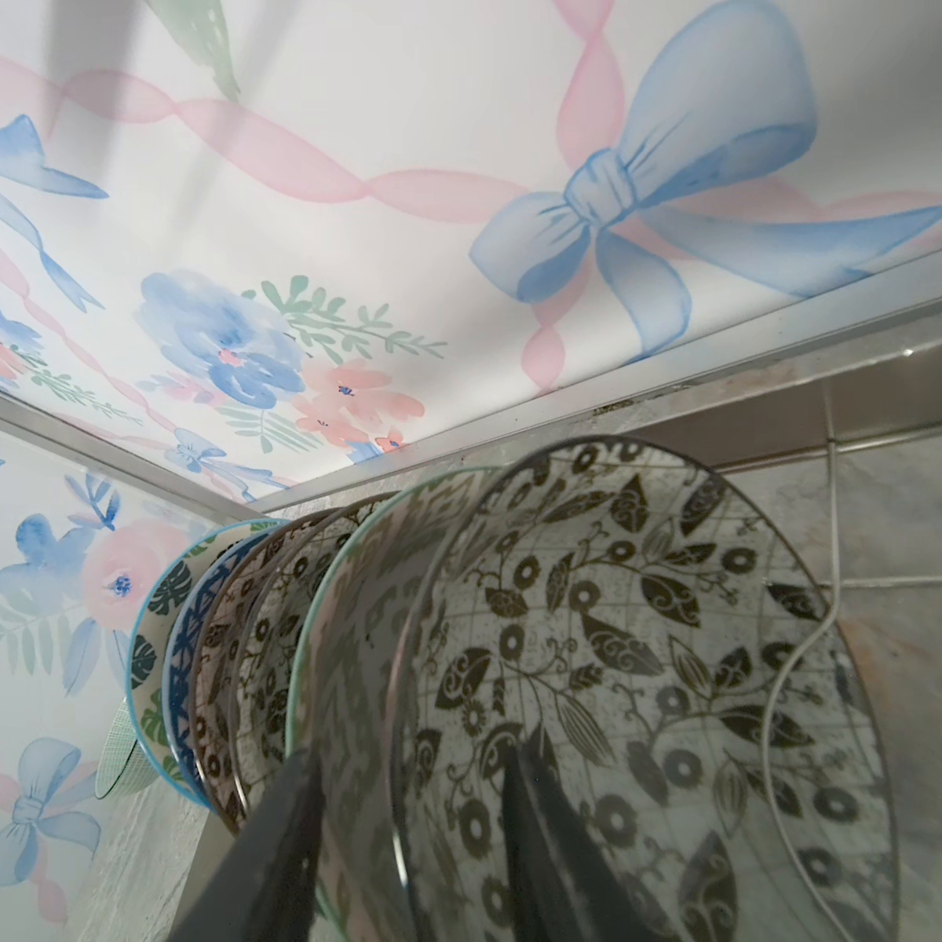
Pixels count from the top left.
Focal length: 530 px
Am I, at my fingertips, closer than 0.04 m to the end bowl at (637,652)? Answer yes or no.

No

